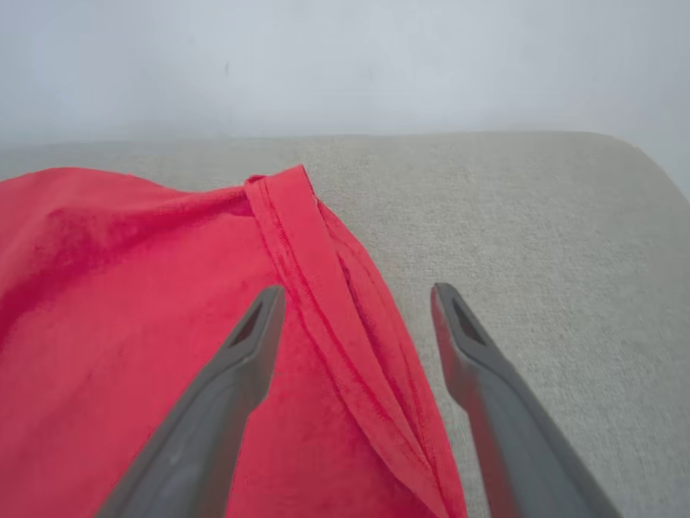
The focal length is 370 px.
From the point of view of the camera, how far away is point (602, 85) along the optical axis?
471 millimetres

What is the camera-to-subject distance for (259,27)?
44.7 centimetres

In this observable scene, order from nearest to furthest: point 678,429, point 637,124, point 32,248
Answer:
point 678,429 → point 32,248 → point 637,124

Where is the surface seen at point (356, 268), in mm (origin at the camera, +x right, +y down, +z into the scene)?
(9, 7, 259)

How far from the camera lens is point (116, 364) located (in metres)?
0.222

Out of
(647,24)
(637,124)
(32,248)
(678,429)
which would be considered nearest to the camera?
(678,429)

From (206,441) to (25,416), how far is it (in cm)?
21.6

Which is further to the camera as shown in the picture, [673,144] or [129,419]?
[673,144]

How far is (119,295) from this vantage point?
25.2cm

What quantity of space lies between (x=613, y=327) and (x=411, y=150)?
9.17 inches

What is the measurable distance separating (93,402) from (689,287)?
41.0 cm

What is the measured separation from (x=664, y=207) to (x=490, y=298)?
0.212m

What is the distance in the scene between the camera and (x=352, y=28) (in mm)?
442

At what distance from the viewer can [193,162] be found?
14.42 inches

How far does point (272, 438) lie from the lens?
0.652 ft

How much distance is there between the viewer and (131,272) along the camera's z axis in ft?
0.878

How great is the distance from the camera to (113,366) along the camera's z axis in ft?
0.724

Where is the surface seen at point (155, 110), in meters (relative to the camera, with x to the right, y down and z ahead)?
(-0.254, -0.200, 0.528)

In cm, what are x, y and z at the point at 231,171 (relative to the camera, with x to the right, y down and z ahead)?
(-10.2, -7.9, 35.2)

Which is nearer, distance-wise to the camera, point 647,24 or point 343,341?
point 343,341

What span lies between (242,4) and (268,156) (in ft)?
0.643

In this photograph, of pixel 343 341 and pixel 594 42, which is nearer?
pixel 343 341

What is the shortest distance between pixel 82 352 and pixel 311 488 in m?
0.159
